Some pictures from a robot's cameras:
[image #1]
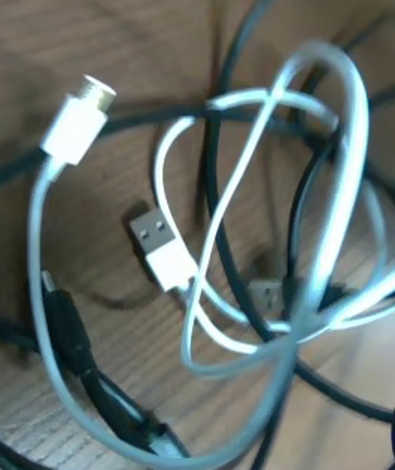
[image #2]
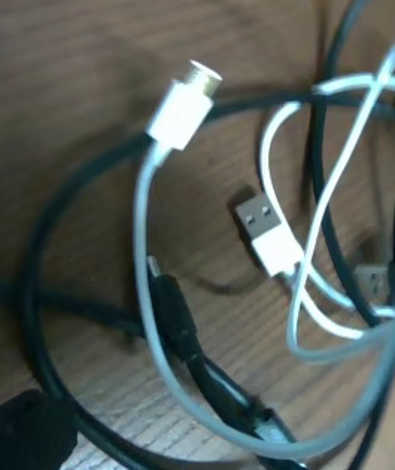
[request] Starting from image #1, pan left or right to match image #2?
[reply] Left
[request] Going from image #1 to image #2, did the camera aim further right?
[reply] No
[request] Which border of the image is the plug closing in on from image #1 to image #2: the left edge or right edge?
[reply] Right edge
